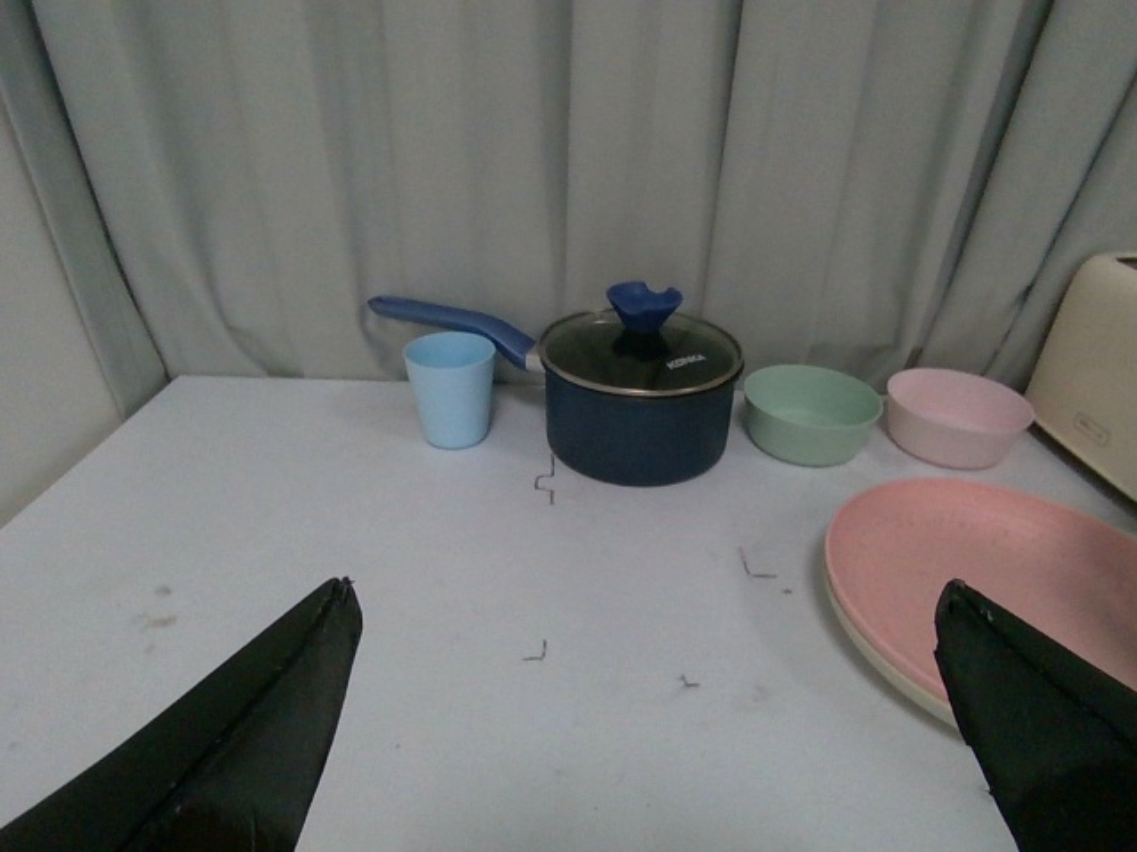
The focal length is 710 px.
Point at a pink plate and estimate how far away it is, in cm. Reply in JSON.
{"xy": [906, 536], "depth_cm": 50.7}
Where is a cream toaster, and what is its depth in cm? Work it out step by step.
Pixel: (1084, 382)
Edge pixels: (1081, 267), (1081, 460)
Span in pixels = 460 - 267 = 193 px
Actual span: about 16.8 cm
Depth = focal length * actual span / span in pixels = 710 * 16.8 / 193 = 61.8 cm
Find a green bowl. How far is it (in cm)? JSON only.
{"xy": [800, 426], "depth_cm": 58.0}
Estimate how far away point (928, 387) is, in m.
0.672
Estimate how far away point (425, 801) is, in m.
0.344
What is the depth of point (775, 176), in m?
0.579
